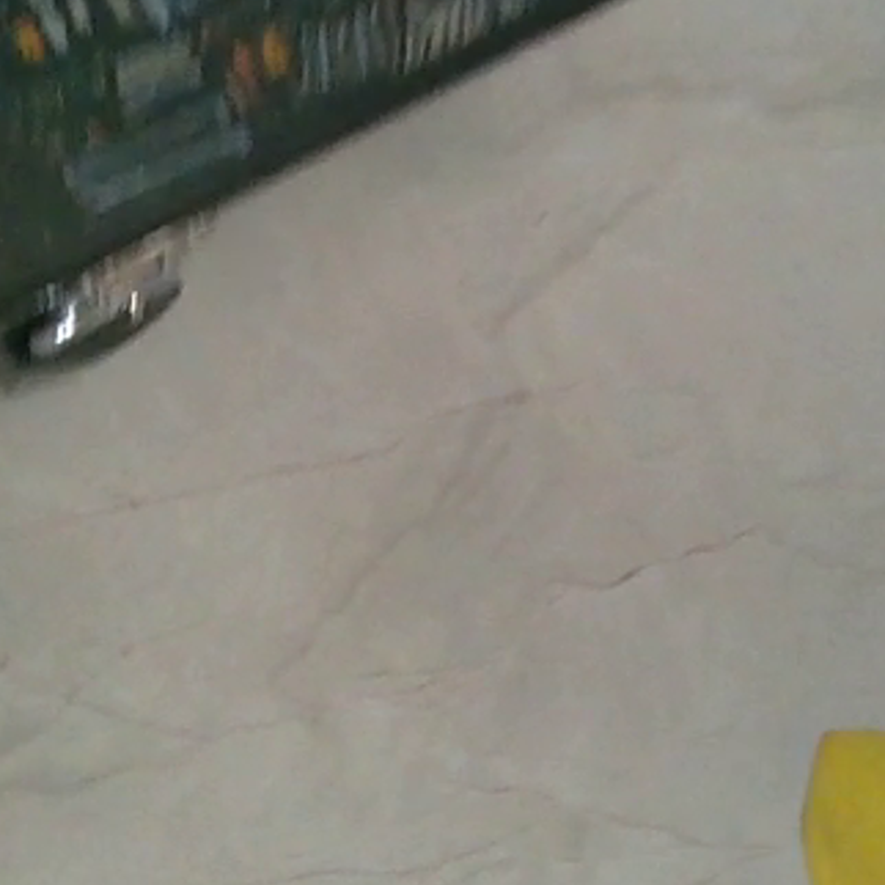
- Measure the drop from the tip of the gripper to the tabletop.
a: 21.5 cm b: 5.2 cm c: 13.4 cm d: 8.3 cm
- c: 13.4 cm
